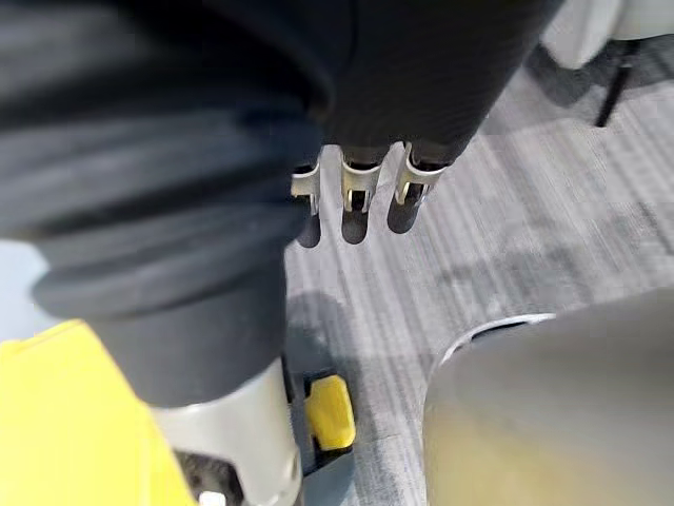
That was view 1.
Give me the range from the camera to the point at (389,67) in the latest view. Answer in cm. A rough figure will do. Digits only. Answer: 5
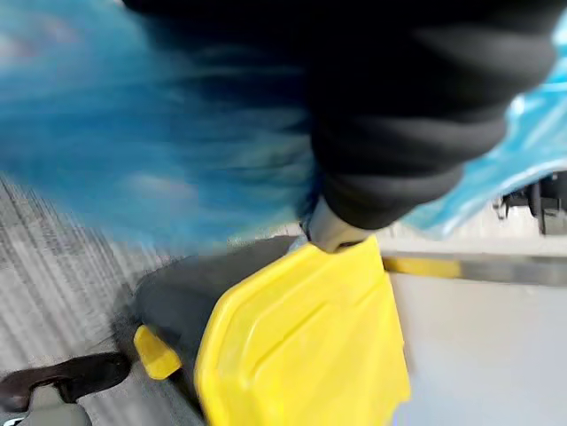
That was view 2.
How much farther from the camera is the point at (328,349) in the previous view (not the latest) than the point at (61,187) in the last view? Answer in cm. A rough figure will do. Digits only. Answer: 54
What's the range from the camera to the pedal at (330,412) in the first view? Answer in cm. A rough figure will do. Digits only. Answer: 54
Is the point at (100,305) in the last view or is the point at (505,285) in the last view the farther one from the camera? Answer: point at (100,305) in the last view
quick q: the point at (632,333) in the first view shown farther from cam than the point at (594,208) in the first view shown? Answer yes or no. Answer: No.
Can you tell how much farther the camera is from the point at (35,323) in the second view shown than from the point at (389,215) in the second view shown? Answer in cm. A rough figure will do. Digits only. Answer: 38
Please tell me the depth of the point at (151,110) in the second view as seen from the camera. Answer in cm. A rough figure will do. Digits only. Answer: 8
